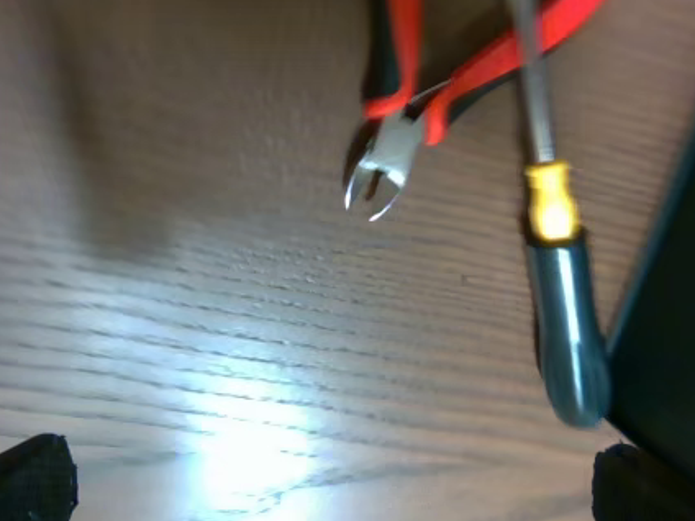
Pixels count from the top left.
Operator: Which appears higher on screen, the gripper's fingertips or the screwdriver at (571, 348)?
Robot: the screwdriver at (571, 348)
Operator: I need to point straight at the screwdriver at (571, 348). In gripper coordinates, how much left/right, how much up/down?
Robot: 3.1 inches to the right / 1.0 inches down
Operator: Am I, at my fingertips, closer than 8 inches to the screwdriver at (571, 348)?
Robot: yes
